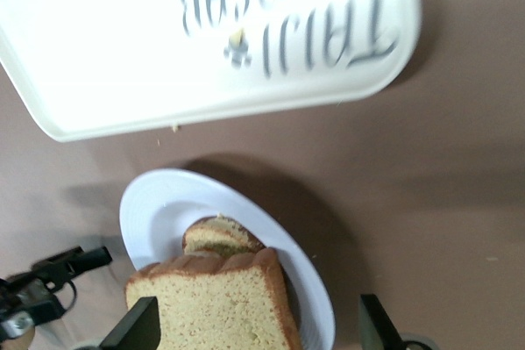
Give the sideways, vertical and forward/back distances from the fingertips to the plate seen at (162, 201). No need to be exact. Left 88 mm, then up 25 mm, then forward 123 mm.
